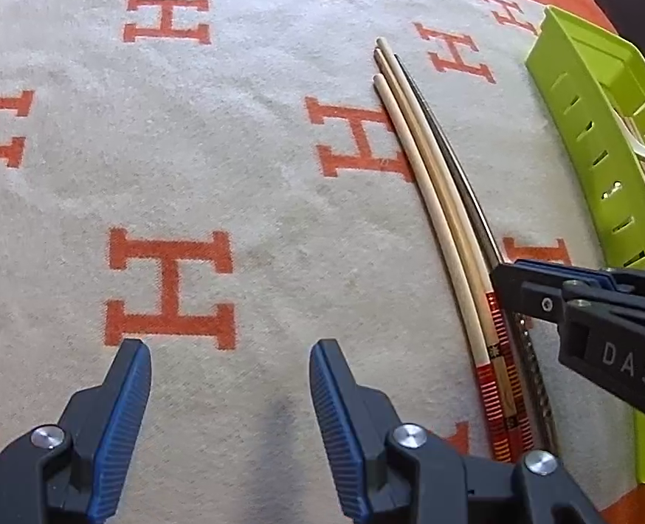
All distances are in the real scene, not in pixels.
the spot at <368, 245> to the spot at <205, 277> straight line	6.7 centimeters.
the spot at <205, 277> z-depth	16.1 centimeters.
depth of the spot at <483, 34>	27.9 centimeters.
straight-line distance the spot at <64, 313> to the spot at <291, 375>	8.4 centimeters.
